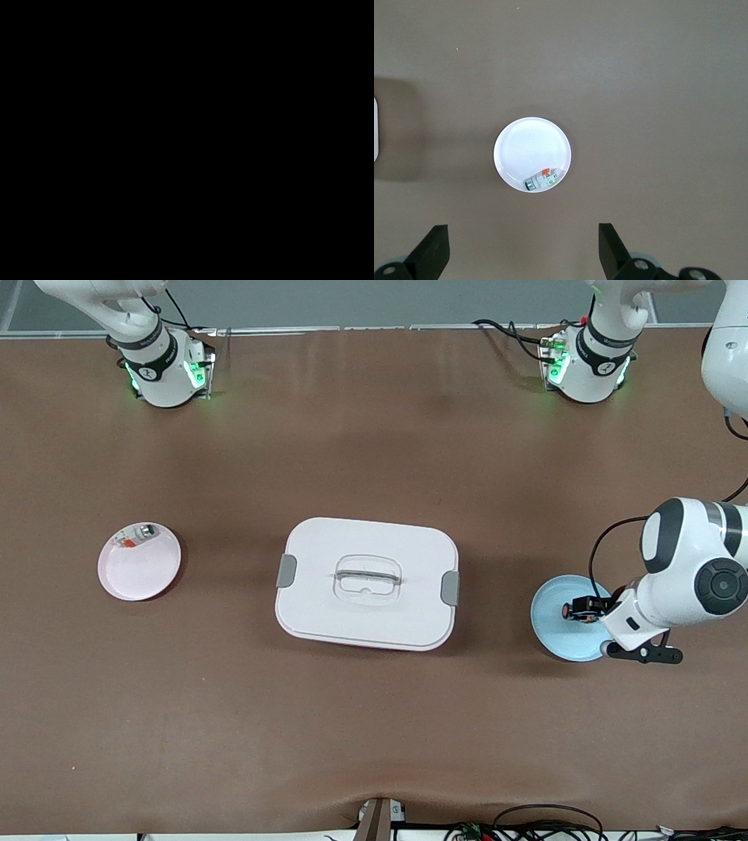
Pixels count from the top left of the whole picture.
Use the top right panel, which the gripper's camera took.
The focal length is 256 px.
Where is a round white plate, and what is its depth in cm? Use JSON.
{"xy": [526, 145], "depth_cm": 61.8}
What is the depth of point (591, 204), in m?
0.646
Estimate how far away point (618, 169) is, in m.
0.630
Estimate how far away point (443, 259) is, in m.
0.142
